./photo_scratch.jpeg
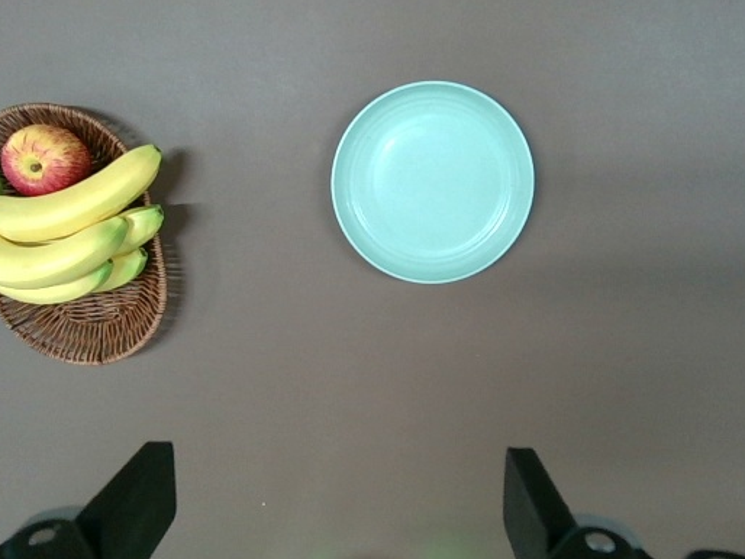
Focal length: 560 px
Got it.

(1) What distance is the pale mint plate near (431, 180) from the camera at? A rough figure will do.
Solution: Maybe 22 in.
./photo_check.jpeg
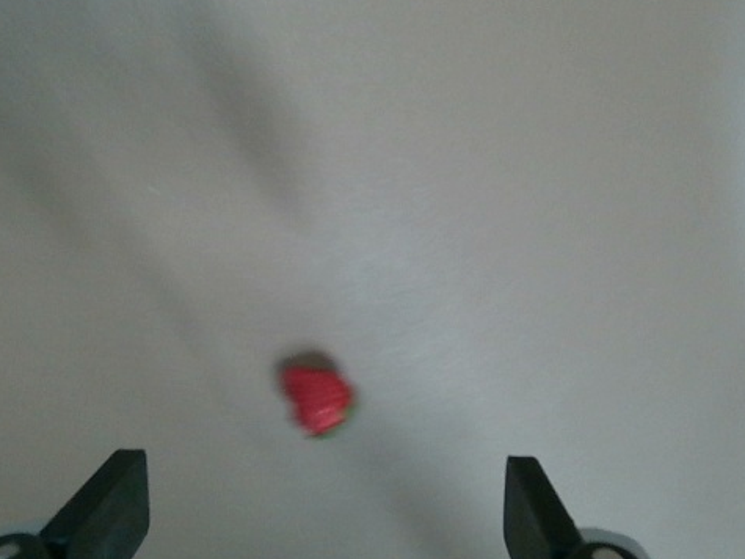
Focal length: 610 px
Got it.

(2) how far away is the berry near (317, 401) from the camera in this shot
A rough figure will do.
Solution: Looks like 11 in.
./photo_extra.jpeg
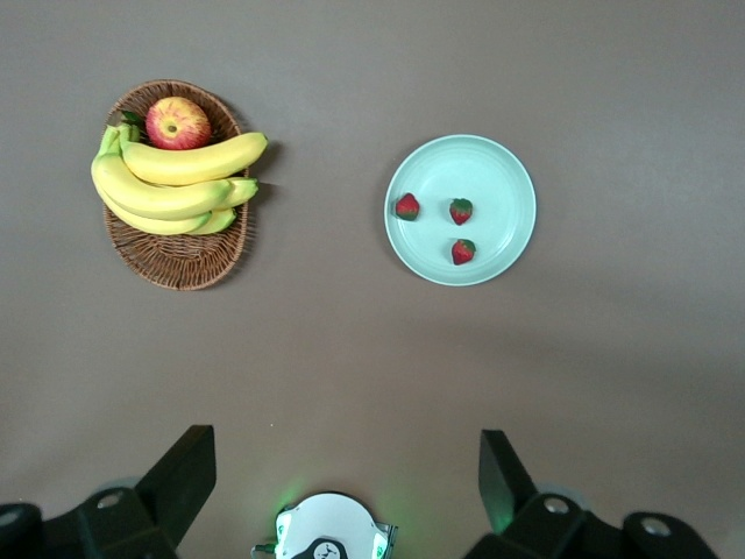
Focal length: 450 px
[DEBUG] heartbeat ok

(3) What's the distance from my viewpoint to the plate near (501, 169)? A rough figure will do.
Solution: I'd say 23 in.
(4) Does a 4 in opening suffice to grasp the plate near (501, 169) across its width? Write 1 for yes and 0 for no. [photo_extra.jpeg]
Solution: 0
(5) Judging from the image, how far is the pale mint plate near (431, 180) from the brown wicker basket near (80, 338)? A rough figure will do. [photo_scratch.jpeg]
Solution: Roughly 17 in in a straight line.
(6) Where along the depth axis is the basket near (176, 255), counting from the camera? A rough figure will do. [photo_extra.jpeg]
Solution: Its depth is about 26 in.
